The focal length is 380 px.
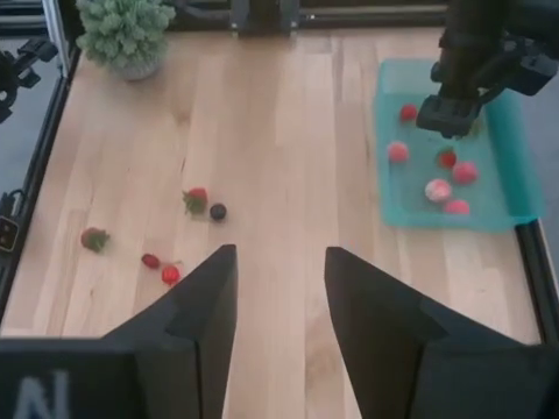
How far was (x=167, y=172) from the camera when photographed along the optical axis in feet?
1.903

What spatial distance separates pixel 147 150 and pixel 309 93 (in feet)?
0.932

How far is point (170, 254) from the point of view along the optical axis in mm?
530

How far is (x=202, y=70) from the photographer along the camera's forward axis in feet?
2.158

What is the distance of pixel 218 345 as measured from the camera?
79mm

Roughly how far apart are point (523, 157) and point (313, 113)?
299mm

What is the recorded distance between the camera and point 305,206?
560 mm

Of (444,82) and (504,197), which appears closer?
(444,82)

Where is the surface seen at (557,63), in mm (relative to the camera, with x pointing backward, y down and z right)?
(-414, -150, 283)

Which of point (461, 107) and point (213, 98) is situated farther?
point (213, 98)

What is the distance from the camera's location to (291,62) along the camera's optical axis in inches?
26.14

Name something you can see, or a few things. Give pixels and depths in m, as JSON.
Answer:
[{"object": "spiky green plant ball", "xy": [125, 28], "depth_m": 0.544}]

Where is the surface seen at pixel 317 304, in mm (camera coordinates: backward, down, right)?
(-507, 126, 49)

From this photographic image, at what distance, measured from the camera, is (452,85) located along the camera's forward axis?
44.7cm

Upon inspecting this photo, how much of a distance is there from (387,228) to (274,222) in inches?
6.26

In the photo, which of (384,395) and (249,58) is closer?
(384,395)

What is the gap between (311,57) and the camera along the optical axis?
668 millimetres

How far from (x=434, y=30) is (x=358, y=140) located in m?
0.269
